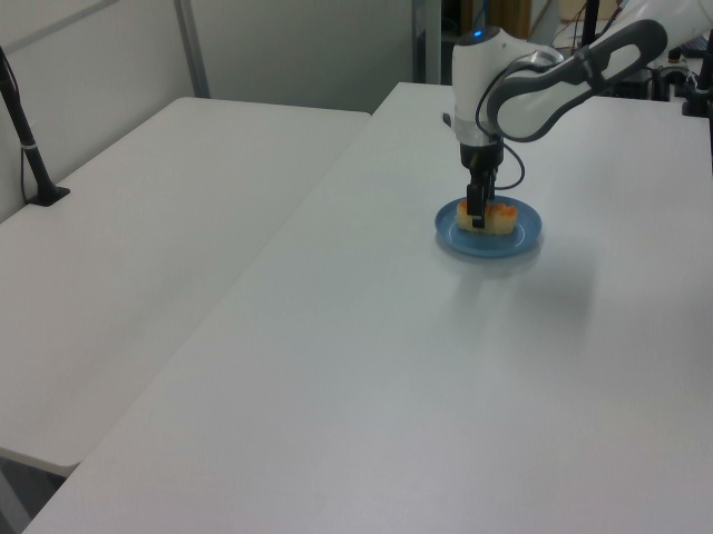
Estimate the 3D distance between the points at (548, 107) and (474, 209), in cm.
27.4
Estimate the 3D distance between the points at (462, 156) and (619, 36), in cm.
35.1
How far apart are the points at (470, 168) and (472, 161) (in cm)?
1.5
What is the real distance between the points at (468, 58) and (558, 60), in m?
0.139
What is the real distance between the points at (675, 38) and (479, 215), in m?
0.418
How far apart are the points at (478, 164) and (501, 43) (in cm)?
21.0
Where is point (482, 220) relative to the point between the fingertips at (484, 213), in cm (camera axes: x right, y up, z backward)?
-1.1, -1.8, 4.9
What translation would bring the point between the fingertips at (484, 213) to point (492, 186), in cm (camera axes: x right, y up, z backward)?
1.8, 5.1, -0.7
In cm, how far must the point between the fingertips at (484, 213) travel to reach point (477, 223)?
5.9
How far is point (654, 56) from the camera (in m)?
0.904
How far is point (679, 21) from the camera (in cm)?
88.7
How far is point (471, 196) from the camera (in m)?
1.181
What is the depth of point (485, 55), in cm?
104.1
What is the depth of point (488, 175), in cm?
121.1
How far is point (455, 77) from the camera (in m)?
1.088
